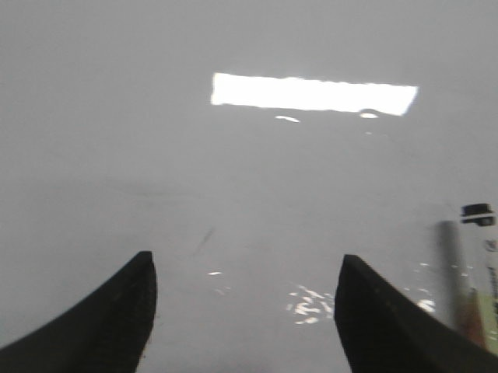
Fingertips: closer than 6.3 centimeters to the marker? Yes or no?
No.
